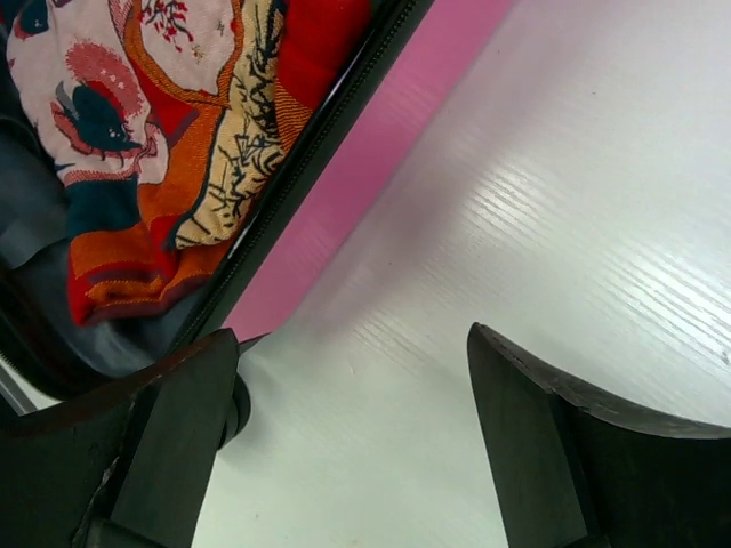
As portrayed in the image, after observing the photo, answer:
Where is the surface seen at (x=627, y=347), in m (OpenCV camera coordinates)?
(0.127, 0.034, 0.218)

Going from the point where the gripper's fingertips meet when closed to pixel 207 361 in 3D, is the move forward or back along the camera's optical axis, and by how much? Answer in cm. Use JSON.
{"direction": "back", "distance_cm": 2.8}

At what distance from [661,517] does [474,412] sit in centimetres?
19.6

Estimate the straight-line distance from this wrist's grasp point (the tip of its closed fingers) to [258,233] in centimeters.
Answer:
5.0

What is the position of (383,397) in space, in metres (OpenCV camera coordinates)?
(0.009, 0.072, 0.268)

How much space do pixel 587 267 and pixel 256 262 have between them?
6.34 inches

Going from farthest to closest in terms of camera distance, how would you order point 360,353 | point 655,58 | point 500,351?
point 360,353
point 655,58
point 500,351

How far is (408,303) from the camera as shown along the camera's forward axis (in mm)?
260

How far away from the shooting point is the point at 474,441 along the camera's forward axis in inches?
9.76

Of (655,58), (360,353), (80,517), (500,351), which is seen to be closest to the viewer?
(80,517)

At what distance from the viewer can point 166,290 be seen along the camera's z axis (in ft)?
0.760

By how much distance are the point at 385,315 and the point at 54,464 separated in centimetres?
21.1

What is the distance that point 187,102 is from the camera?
0.240 m

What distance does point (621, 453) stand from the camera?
6.2 cm

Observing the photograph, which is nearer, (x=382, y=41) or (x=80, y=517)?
(x=80, y=517)

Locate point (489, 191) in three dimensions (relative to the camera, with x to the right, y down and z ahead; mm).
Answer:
(65, -46, 241)

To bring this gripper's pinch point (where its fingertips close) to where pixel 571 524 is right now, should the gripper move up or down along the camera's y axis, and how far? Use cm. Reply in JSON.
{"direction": "down", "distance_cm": 2.3}

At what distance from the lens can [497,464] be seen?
11.9 cm

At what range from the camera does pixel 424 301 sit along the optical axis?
257 mm

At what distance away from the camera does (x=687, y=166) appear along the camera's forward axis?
0.678ft

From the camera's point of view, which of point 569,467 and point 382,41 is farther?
point 382,41

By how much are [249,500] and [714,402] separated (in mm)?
279

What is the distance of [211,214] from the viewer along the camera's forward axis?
23.5 cm

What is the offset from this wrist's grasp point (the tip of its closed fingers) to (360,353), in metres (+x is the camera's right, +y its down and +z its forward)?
(0.001, 0.027, 0.124)

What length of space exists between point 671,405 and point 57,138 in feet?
1.273

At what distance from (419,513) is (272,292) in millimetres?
154
